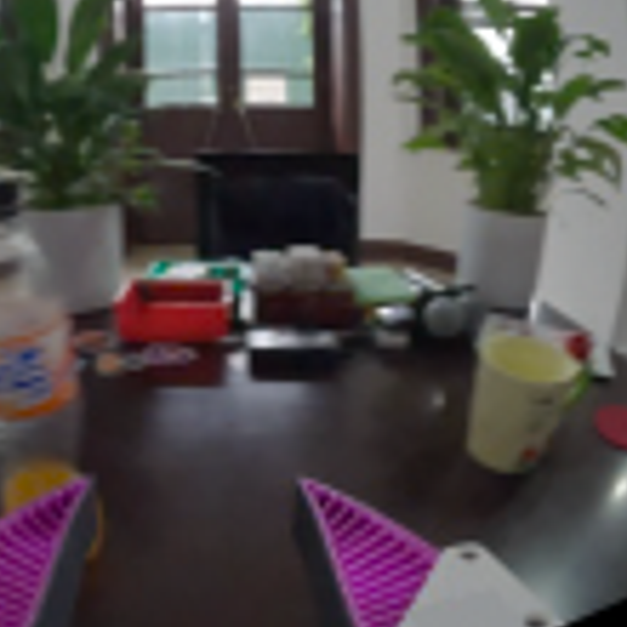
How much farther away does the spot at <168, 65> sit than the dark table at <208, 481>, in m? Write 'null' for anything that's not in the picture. 3.14 m.
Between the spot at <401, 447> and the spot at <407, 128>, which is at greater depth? The spot at <407, 128>.
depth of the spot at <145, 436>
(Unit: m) 0.43 m.
